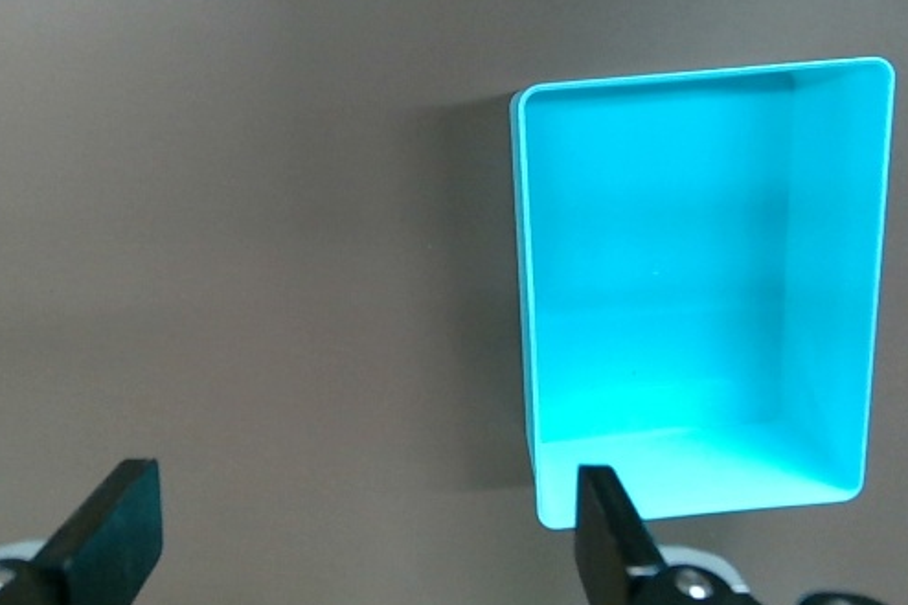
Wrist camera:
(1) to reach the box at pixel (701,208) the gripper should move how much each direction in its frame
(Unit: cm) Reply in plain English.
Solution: To touch the box at pixel (701,208), the robot must shift its gripper 22.4 cm right, 2.7 cm up and 37.1 cm forward.
